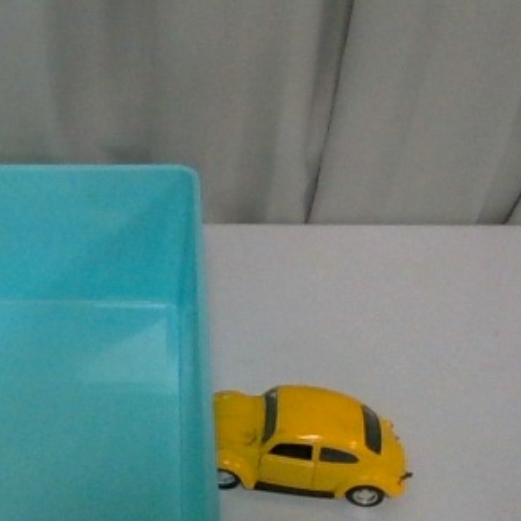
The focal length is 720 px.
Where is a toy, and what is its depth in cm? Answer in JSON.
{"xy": [312, 444], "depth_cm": 33.9}
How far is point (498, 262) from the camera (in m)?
0.519
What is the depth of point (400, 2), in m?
0.439
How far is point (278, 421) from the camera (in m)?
0.347
